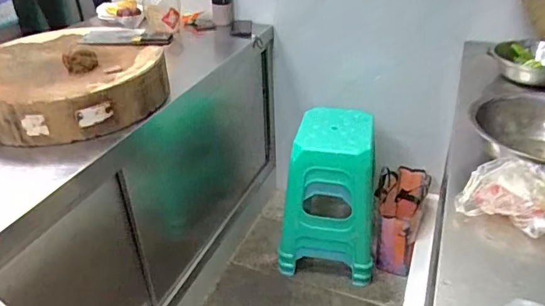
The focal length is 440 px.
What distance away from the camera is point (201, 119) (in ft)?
5.426

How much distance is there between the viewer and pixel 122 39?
1.393 metres

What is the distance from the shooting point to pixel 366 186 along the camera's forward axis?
151.6cm

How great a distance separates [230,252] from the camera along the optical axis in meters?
1.871

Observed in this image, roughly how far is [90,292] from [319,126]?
2.961 feet

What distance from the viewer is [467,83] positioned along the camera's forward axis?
148.2 centimetres

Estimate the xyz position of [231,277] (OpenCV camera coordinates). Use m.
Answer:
(-0.162, 0.490, 1.739)

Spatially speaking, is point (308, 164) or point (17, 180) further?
point (308, 164)

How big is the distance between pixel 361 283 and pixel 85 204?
1033 mm

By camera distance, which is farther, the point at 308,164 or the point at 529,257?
the point at 308,164

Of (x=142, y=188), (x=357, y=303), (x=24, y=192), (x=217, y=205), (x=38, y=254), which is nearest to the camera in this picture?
(x=24, y=192)

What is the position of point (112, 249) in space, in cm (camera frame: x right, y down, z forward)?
(-45.8, 27.6, 126.7)

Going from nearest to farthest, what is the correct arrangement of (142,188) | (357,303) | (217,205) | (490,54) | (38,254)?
(38,254), (490,54), (357,303), (142,188), (217,205)

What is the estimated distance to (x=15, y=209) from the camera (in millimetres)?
1040

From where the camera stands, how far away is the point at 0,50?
4.334ft

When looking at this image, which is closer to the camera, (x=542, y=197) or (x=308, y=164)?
(x=542, y=197)

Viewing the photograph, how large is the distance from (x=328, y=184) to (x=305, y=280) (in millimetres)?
439

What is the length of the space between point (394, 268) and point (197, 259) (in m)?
0.745

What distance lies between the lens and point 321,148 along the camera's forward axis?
144.5 cm

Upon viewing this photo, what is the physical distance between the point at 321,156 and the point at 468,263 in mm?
733

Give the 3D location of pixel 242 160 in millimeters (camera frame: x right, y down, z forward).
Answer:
(-132, 32, 1960)

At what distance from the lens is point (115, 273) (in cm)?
130.4

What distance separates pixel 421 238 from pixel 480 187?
1020mm
